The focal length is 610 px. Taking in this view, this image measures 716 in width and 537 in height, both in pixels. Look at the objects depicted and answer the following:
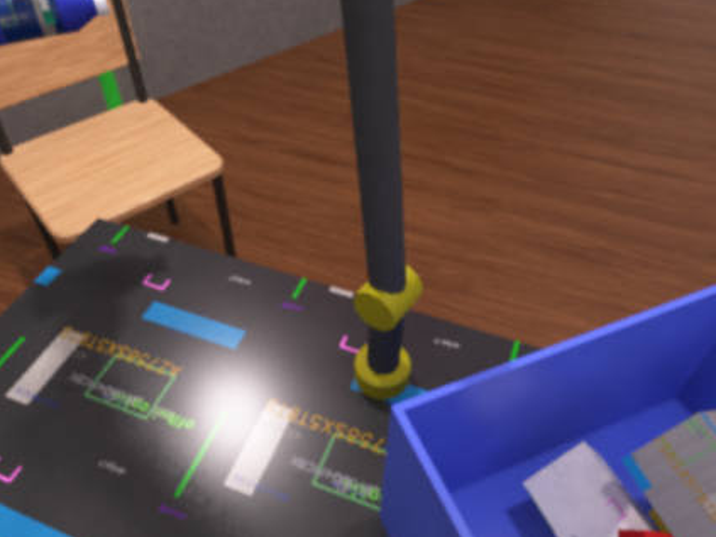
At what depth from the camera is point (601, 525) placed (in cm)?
57.0

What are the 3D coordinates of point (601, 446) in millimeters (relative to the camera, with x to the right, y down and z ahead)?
(277, 202, 713)

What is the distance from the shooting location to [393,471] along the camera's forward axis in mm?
547

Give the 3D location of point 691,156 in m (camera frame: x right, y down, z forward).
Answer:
(1.247, -0.420, 2.344)

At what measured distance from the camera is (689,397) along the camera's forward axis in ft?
2.429

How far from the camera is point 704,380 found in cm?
71.1

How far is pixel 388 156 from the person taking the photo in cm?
52.4

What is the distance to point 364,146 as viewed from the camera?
1.701ft

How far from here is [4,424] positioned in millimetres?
717

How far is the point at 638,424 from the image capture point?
2.408 feet

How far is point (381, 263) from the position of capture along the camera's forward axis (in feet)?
1.981
